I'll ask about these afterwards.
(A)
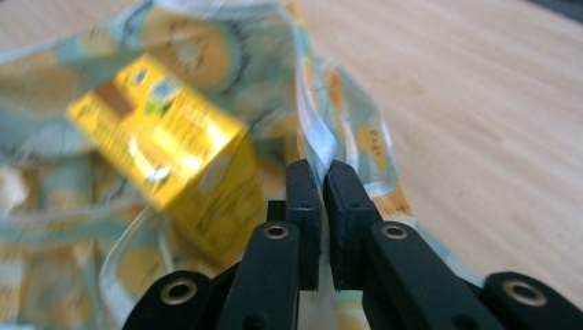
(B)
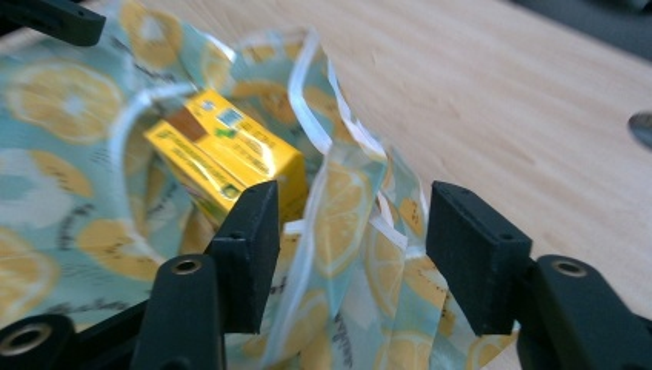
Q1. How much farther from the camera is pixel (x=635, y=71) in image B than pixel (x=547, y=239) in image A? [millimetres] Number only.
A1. 131

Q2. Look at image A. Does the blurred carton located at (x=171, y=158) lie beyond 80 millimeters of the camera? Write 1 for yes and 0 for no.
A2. 1

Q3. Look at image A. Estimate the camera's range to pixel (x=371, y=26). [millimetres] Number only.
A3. 302

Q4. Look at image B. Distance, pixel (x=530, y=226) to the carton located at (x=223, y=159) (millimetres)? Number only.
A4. 221

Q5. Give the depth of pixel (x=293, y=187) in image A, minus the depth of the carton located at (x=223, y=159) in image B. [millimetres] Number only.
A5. -57

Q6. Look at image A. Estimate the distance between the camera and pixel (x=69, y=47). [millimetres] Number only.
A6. 155

